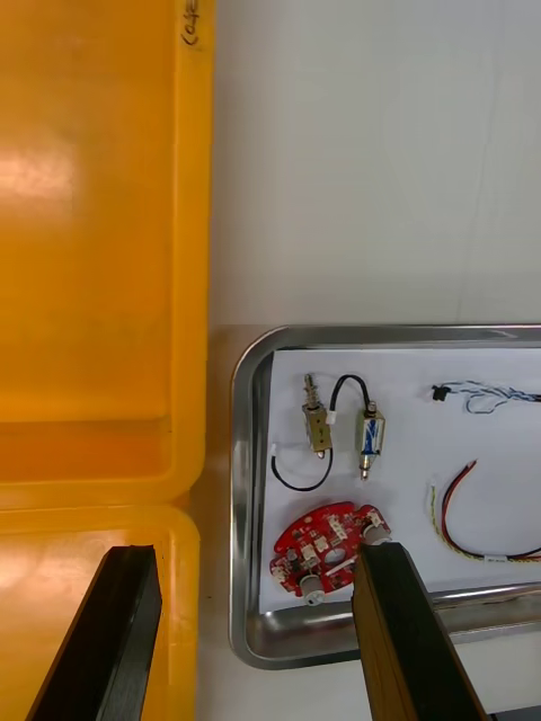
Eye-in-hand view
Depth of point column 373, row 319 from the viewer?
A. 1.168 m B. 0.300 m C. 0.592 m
B
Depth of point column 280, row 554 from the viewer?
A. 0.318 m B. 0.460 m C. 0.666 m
A
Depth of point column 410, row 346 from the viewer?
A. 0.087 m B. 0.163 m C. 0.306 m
C
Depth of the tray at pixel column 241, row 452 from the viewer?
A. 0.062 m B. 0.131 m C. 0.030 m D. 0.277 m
D
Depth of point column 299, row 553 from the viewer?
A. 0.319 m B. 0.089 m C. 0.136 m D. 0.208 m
A
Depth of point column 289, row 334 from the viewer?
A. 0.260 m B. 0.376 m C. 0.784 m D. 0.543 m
A
